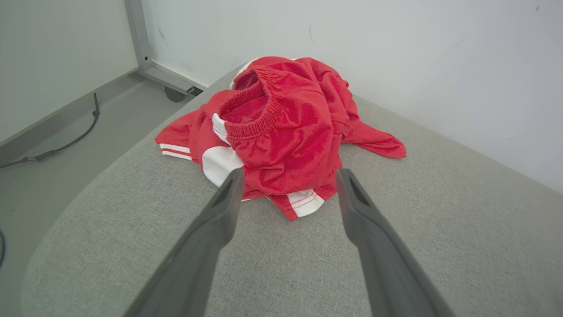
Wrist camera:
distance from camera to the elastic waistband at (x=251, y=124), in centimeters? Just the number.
20.3
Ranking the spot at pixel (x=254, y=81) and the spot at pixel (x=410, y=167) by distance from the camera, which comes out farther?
spot at pixel (x=410, y=167)
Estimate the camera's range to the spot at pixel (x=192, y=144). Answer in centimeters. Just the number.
25.2
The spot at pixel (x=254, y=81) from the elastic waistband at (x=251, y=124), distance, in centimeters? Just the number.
8.5
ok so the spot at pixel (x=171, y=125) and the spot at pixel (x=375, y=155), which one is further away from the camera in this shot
spot at pixel (x=375, y=155)
